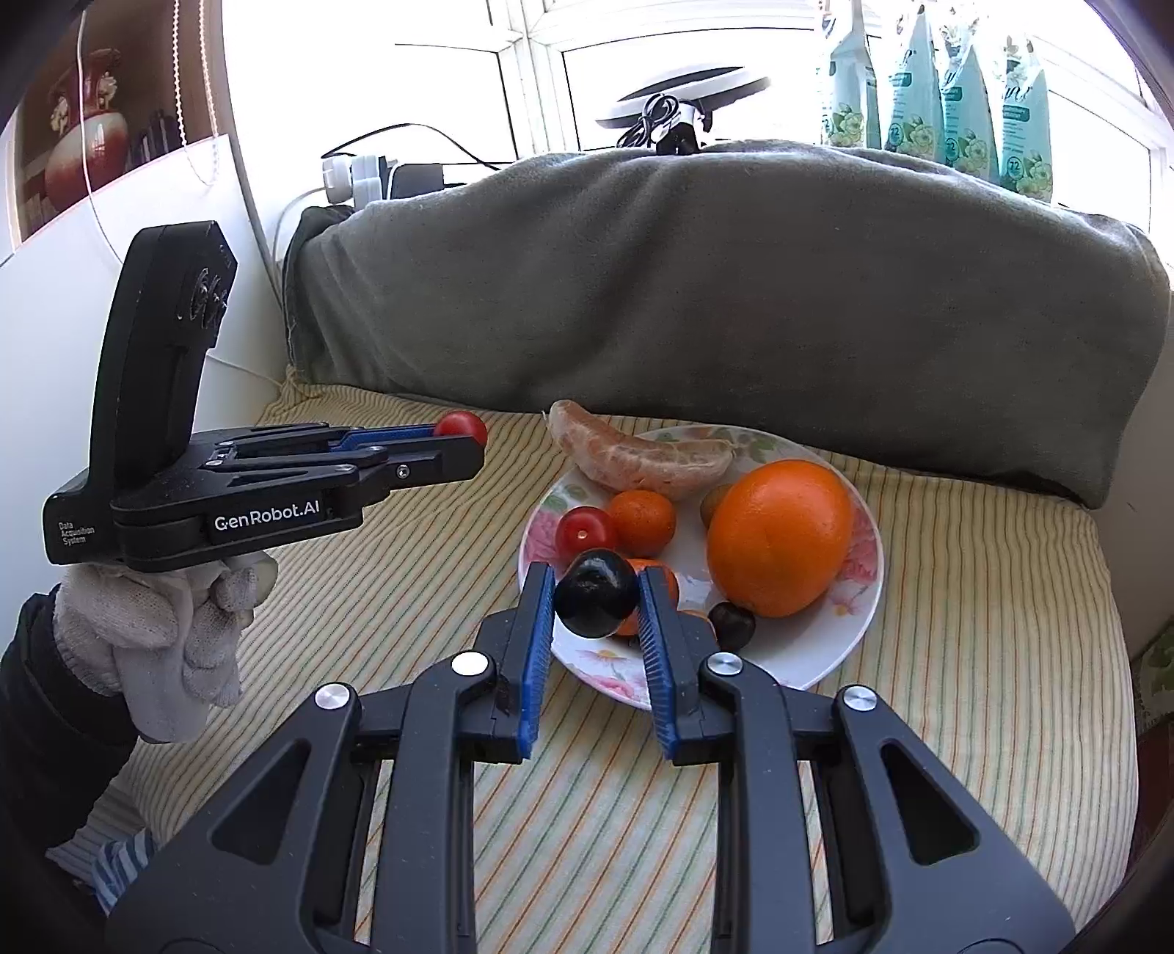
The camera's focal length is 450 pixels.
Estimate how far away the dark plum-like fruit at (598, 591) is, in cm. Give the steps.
Actual size ≈ 2.4 cm
Opposite edges: (567, 627), (626, 560)
Apparent size = √((626 − 567)² + (627 − 560)²) = 89 px
Distance from the camera = focal length × actual size ÷ apparent size = 450 × 2.4 ÷ 89 = 12.1 cm
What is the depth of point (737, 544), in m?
0.18
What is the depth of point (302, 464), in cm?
12.4
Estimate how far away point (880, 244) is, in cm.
18.4
